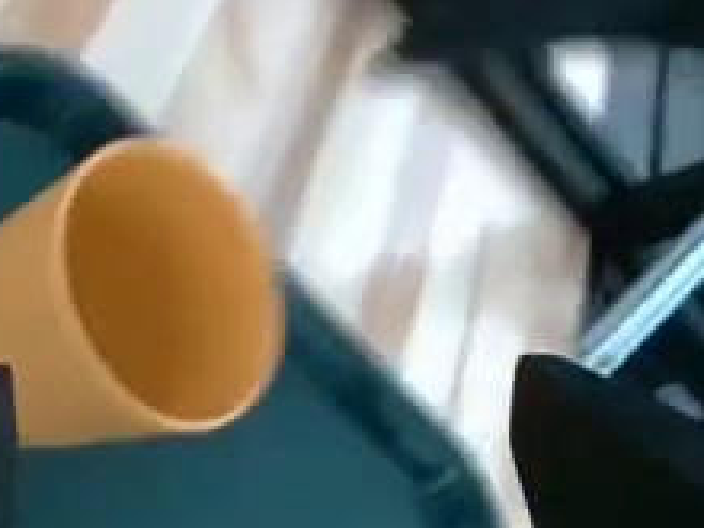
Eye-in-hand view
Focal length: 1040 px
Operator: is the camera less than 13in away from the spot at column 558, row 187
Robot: no
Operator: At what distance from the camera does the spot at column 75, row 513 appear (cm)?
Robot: That's 35cm.
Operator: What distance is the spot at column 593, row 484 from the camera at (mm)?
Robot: The camera is 95mm from the spot at column 593, row 484.
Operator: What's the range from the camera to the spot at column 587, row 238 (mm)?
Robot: I'd estimate 736mm.
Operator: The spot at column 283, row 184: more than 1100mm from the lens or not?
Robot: no
